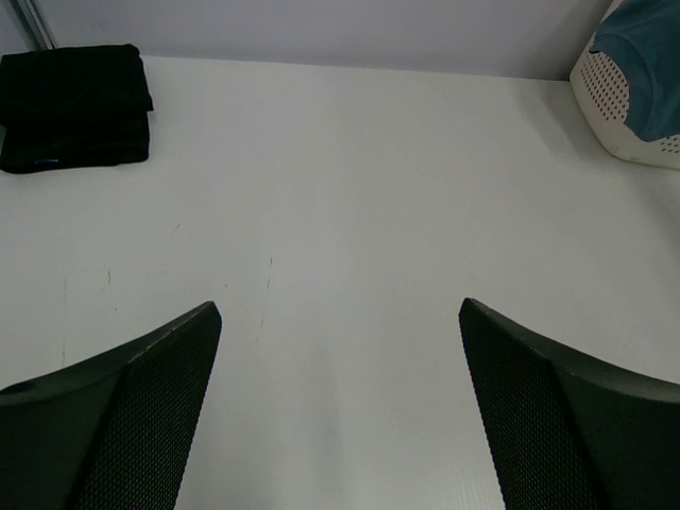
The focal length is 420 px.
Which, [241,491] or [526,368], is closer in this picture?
[526,368]

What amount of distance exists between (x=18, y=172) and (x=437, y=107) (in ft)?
1.886

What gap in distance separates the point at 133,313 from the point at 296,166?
10.59 inches

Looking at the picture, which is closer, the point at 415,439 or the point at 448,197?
the point at 415,439

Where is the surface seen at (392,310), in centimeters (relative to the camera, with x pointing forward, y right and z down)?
(45.0, 5.3, 5.7)

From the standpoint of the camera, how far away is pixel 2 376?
1.203 feet

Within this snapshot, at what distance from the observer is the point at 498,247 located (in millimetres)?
518

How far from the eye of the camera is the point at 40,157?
0.482 m

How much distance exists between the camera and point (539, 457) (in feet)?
0.297

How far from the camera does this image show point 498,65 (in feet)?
2.407

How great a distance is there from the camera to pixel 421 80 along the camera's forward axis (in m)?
0.693

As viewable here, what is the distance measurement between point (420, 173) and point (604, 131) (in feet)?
1.055

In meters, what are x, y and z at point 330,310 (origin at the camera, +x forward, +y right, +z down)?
(0.441, -0.013, 0.056)

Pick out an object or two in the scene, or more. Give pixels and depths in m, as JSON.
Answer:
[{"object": "folded black t-shirt", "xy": [74, 104], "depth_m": 0.490}]

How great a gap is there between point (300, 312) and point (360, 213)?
156 mm

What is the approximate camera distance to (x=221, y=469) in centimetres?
34.9

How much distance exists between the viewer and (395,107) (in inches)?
25.33
